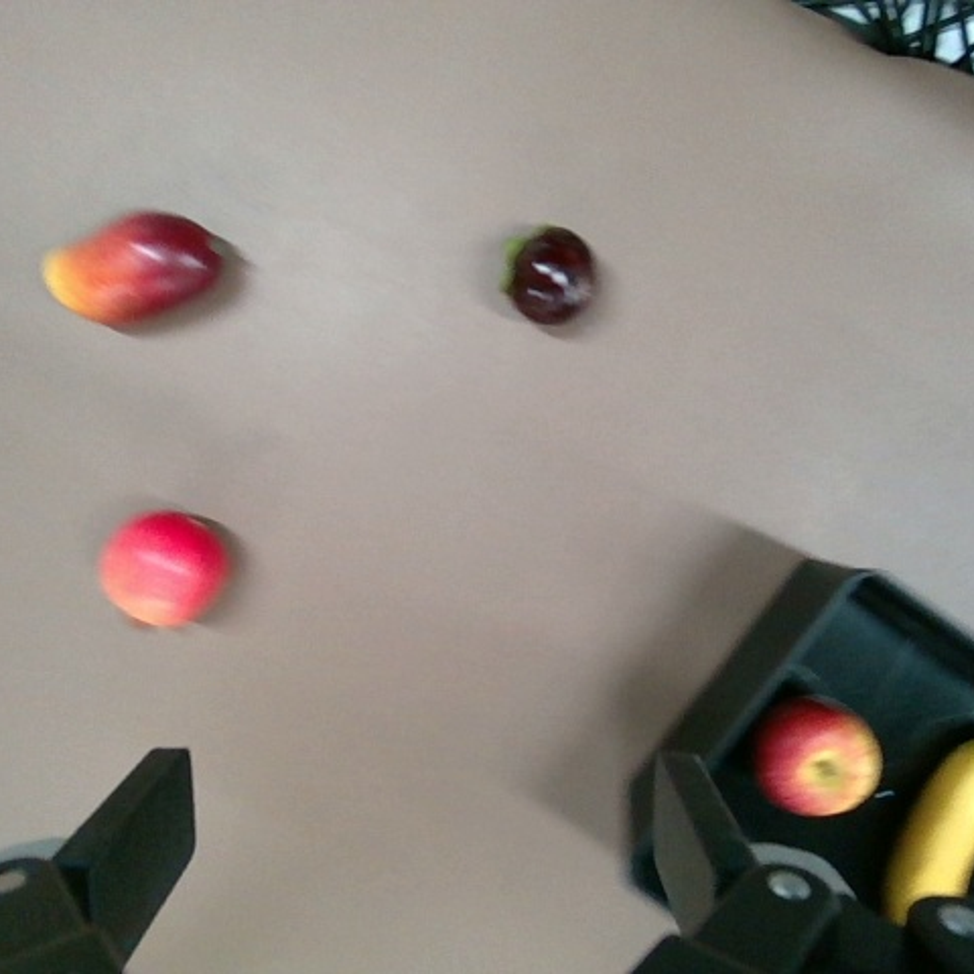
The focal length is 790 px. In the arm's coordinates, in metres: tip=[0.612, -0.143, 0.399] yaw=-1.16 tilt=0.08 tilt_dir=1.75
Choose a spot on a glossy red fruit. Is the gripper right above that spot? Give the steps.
Glossy red fruit: pixel (167, 563)
Going straight down, the gripper lands at: (502, 542)
Gap right in the image ~ -0.220 m
Gap up in the image ~ -0.004 m
Image right, in the arm's axes = (cos(yaw), sin(yaw)) = (cos(-1.16), sin(-1.16)) = (0.399, -0.917)
Image up, in the arm's axes = (-sin(yaw), cos(yaw)) = (0.917, 0.399)
Move = gap right * image right + gap up * image up = -0.220 * (0.399, -0.917) + (-0.004) * (0.917, 0.399) = (-0.091, 0.200) m
New position = tip + move = (0.612, -0.143) + (-0.091, 0.200) = (0.521, 0.057) m
Length of the move = sqrt((-0.091)**2 + 0.200**2) = 0.220 m
Lined up (within 0.02 m)? 0.220 >= 0.02, so no
